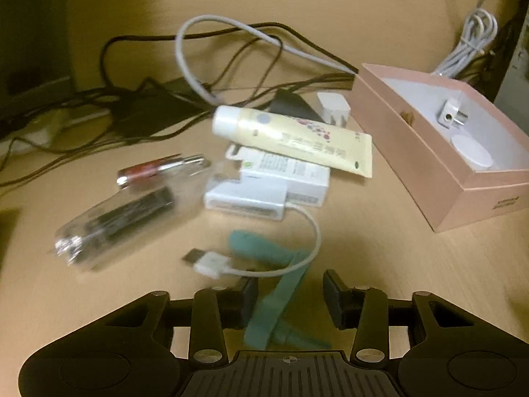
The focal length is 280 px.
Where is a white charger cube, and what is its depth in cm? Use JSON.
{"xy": [333, 107], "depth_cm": 28.6}
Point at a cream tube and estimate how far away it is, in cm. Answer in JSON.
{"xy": [291, 138], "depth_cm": 19.9}
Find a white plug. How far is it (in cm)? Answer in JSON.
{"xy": [452, 114], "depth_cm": 31.4}
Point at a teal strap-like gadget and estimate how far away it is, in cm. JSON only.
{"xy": [277, 261], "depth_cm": 17.5}
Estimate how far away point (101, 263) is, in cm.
16.0
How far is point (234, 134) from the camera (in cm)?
19.5
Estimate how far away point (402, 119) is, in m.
0.223
